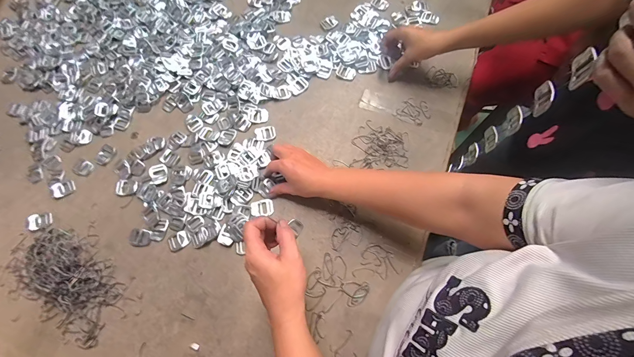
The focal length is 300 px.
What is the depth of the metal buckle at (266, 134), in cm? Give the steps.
Edges: (254, 133), (276, 133)
True span ≈ 4.2 cm
Span in the image = 276 - 254 = 22 px
Depth = focal length · true span / span in the image = 300 · 4.2 / 22 = 57.3 cm
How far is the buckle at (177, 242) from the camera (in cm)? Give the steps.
Edges: (169, 248), (189, 235)
True span ≈ 4.2 cm
Span in the image = √((189 - 169)² + (248 - 235)²) = 24 px
Depth = focal length · true span / span in the image = 300 · 4.2 / 24 = 52.5 cm
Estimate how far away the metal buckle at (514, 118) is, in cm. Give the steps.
Edges: (519, 105), (508, 134)
True span ≈ 4.1 cm
Span in the image = √((519 - 508)² + (134 - 105)²) = 31 px
Depth = focal length · true span / span in the image = 300 · 4.1 / 31 = 39.7 cm
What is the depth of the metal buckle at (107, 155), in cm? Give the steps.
Edges: (111, 146), (99, 164)
True span ≈ 4.3 cm
Span in the image = √((111 - 99)² + (164 - 146)²) = 22 px
Depth = focal length · true span / span in the image = 300 · 4.3 / 22 = 58.6 cm
